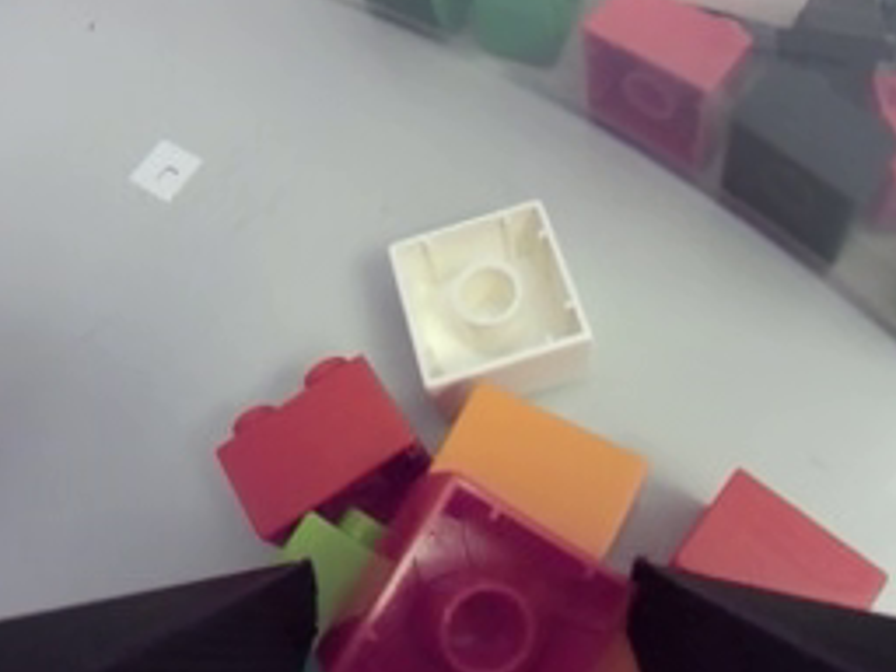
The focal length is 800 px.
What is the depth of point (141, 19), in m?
0.226
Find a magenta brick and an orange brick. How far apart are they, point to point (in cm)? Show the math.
Magenta brick: at (481, 628), depth ≈ 10.3 cm
Orange brick: at (526, 453), depth ≈ 12.7 cm
Gap in the image plane ≈ 2.2 cm
Depth gap = 12.7 − 10.3 = 2.4 cm
Distance = √(gap in the image plane² + depth gap²) = √(2.2² + 2.4²) = 3.3 cm
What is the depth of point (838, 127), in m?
0.121
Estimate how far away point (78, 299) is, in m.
0.188
